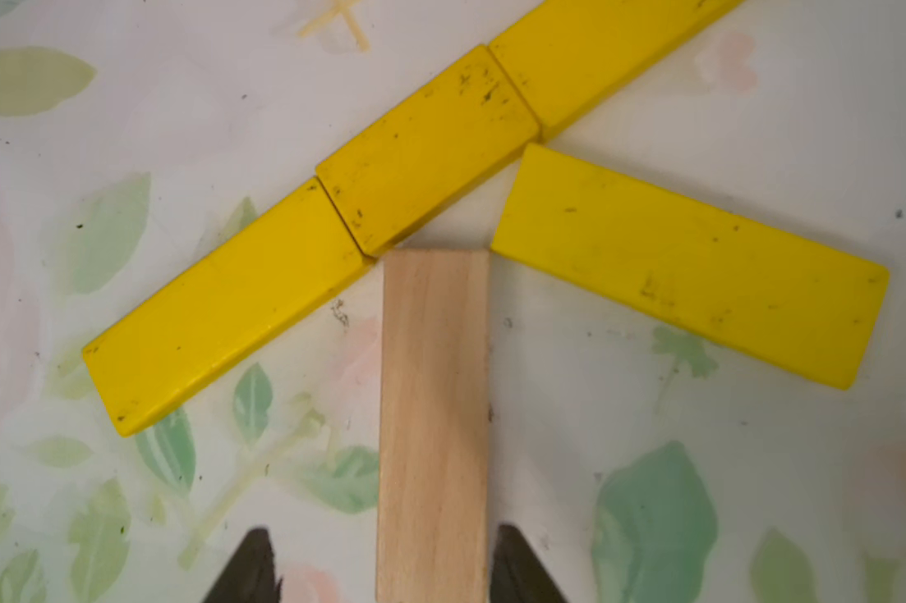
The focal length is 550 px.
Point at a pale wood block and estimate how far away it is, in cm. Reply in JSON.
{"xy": [435, 283], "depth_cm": 15.1}
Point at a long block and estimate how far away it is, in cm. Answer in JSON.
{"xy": [293, 259], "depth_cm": 16.3}
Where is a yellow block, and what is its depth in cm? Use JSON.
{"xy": [742, 283], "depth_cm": 13.9}
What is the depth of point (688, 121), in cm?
15.6
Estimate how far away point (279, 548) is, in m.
0.169
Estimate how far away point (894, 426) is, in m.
0.141
